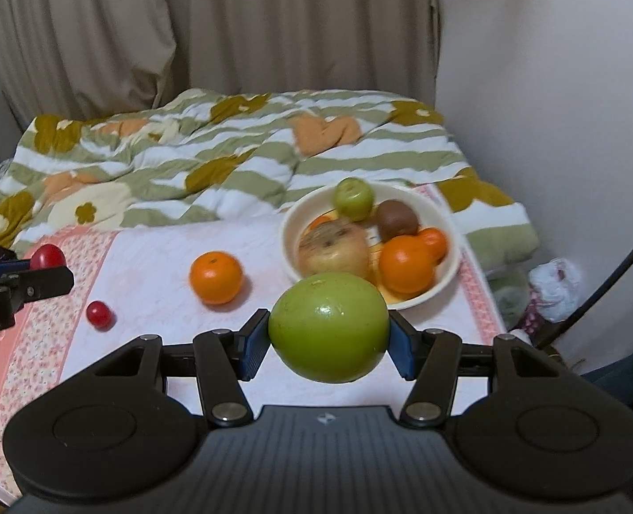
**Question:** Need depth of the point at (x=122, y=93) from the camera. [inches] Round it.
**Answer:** Close to 45 inches.

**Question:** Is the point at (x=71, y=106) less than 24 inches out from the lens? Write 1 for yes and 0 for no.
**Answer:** 0

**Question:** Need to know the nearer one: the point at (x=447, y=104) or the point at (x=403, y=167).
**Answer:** Closer: the point at (x=403, y=167)

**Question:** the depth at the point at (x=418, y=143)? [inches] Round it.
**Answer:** Close to 35 inches.

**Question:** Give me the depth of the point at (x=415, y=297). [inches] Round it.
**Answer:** It's 11 inches away.

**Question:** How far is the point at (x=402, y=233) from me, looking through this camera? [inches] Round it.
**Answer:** 14 inches from the camera.

